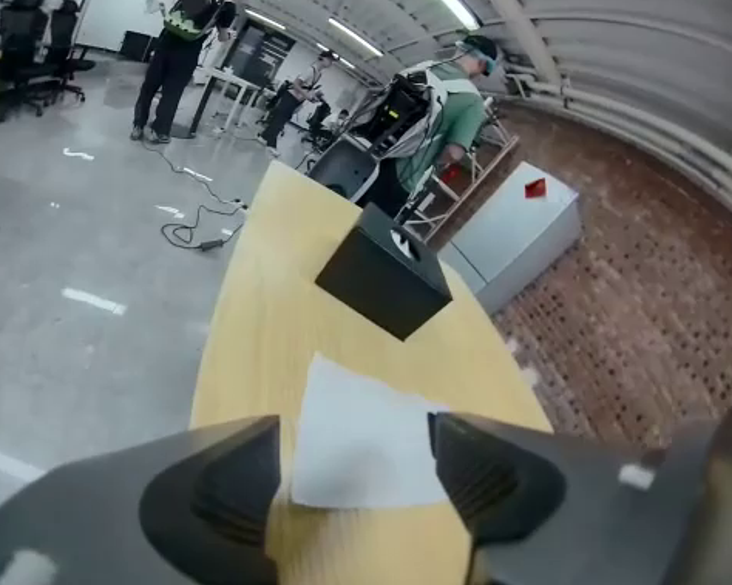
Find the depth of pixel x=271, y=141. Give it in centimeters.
309.3

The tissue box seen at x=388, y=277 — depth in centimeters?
21.2

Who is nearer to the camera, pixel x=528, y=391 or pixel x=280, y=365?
pixel x=280, y=365

